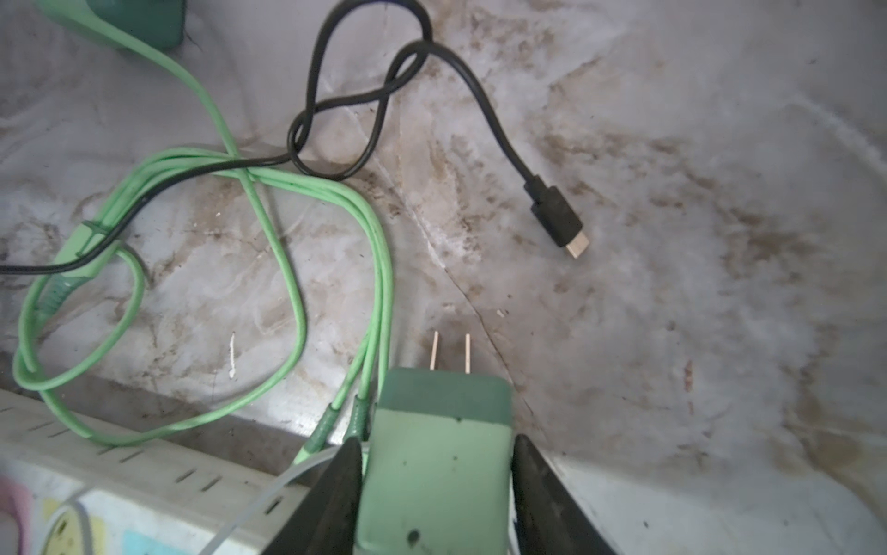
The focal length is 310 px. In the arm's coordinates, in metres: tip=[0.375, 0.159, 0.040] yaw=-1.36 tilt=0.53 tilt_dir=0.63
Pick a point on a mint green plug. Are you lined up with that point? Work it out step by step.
Mint green plug: pixel (434, 470)
Spot straight below the gripper: (438, 453)
Gap right in the picture ≈ 0.002 m
Gap up in the picture ≈ 0.002 m
Picture right, in the arm's axes = (cos(yaw), sin(yaw)) = (cos(-1.36), sin(-1.36)) = (0.209, -0.978)
Picture up, in the arm's axes = (-sin(yaw), cos(yaw)) = (0.978, 0.209)
Move = gap right × picture right + gap up × picture up = 0.002 × (0.209, -0.978) + 0.002 × (0.978, 0.209) = (0.002, -0.002) m
Target = tip + move = (0.375, 0.159) + (0.002, -0.002) = (0.377, 0.157) m
Length of the move = √(0.002² + (-0.002)²) = 0.003 m
Lined up (within 0.02 m)? 0.003 < 0.02, so yes
